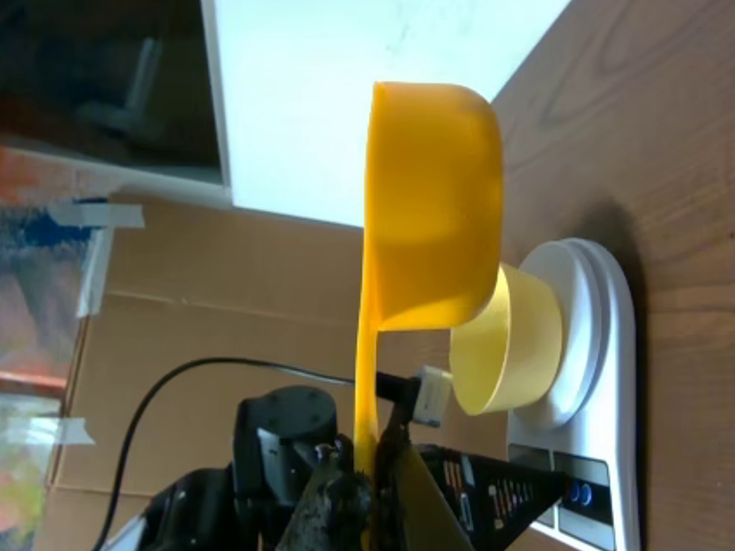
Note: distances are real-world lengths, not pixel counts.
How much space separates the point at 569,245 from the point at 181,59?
1.103 metres

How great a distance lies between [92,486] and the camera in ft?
3.458

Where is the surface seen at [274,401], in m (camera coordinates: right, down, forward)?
(-0.064, 0.087, 0.386)

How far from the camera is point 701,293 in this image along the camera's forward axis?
326mm

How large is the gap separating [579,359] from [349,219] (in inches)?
34.87

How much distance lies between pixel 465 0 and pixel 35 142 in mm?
995

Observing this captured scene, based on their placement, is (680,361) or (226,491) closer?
(680,361)

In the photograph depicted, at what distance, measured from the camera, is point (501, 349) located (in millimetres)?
469

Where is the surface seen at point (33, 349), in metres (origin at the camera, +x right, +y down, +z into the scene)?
(-0.660, 0.146, 1.087)

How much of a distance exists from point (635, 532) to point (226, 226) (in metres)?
1.015

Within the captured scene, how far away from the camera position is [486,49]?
63.6cm

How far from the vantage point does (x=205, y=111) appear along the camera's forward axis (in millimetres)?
1238

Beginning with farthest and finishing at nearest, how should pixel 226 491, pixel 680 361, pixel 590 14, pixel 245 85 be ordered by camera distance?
pixel 245 85
pixel 590 14
pixel 226 491
pixel 680 361

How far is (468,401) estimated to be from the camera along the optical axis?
44.0 cm

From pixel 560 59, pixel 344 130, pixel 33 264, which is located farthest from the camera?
pixel 33 264

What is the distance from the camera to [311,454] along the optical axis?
1.184 ft

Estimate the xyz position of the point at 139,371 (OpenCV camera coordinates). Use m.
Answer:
(-0.457, 0.193, 1.110)

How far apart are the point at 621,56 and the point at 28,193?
1139 millimetres

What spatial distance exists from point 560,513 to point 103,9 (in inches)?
52.40

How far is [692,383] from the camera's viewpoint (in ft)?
1.054

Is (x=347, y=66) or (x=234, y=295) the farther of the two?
(x=234, y=295)

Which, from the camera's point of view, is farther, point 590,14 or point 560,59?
point 560,59

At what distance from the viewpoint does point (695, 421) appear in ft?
1.030
